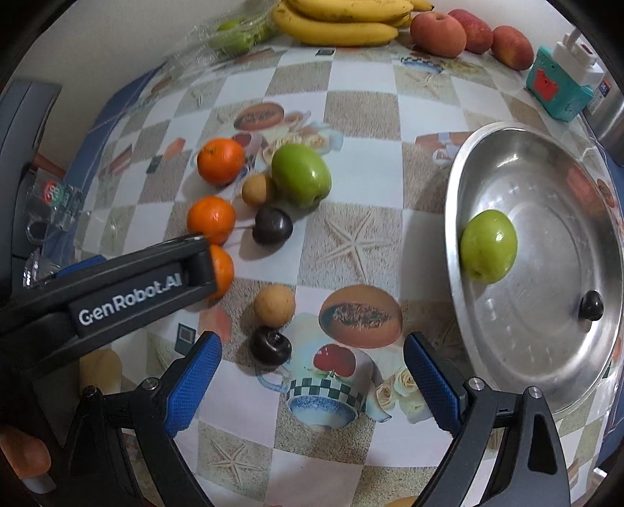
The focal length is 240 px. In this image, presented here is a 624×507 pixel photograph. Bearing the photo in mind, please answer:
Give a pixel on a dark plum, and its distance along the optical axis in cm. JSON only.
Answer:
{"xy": [272, 230], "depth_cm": 14.8}

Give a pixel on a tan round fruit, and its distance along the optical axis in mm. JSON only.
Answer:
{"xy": [257, 190], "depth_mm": 153}

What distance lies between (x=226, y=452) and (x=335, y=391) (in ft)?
0.35

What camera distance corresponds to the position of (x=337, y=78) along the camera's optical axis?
18.2 centimetres

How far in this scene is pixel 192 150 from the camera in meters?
0.20

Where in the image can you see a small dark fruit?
(591, 306)

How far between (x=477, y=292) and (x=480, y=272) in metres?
0.03

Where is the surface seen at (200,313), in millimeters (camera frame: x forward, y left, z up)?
(165, 83, -34)

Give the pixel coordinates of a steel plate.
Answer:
(546, 370)

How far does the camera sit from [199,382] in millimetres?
82

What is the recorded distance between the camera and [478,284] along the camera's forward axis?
0.426 ft

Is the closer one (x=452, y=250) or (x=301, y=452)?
(x=452, y=250)

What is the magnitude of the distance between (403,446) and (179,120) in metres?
0.39

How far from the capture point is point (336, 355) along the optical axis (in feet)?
0.47

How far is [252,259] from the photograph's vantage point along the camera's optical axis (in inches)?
6.50

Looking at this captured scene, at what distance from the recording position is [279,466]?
0.13 meters

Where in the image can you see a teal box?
[557,88]

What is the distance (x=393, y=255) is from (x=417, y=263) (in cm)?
1.7

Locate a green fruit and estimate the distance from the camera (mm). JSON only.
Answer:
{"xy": [489, 245], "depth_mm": 106}

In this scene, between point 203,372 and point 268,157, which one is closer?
point 203,372

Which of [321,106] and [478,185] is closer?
[478,185]

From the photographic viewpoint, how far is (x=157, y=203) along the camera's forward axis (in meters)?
0.20

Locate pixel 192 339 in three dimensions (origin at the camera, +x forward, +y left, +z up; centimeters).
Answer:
(16.2, 9.1, -5.4)
